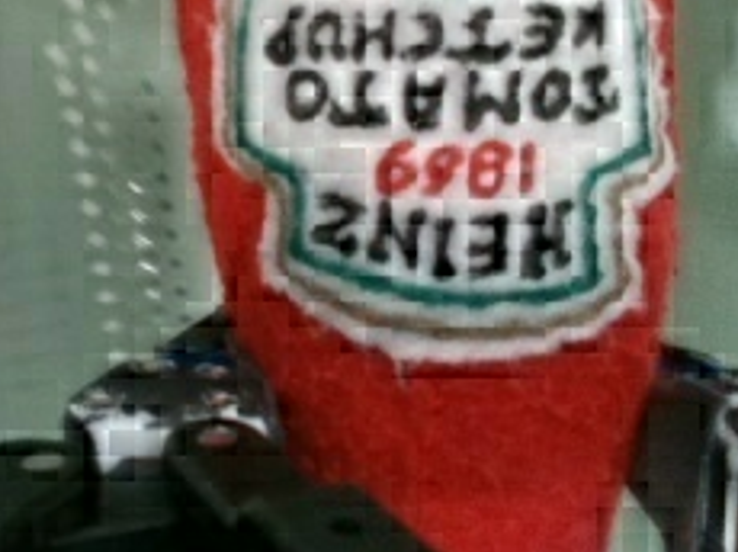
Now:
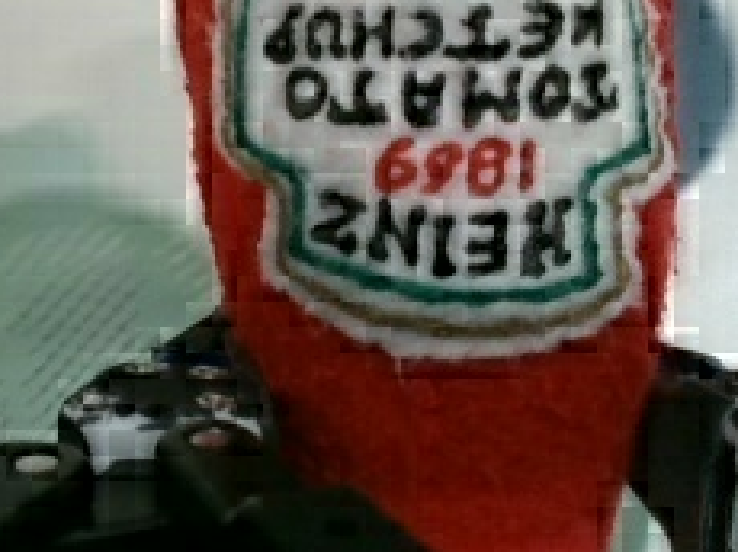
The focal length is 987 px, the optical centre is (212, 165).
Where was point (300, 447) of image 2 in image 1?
moved
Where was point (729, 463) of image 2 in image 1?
on the gripper
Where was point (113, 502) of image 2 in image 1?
on the gripper
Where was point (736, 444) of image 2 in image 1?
on the gripper
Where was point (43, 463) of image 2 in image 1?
on the gripper
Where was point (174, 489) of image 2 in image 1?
on the gripper
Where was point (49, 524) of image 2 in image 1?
on the gripper
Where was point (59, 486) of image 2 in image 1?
on the gripper
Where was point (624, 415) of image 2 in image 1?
on the gripper
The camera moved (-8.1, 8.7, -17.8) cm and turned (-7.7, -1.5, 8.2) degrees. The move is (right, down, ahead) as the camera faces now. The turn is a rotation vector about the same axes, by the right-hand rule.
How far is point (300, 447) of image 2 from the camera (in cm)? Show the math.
Same point in image 1: it moved, so can't triangulate
Depth ~ 12.0 cm
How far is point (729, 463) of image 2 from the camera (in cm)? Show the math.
Same point in image 1: it moves with the camera, so can't triangulate
Depth ~ 11.8 cm
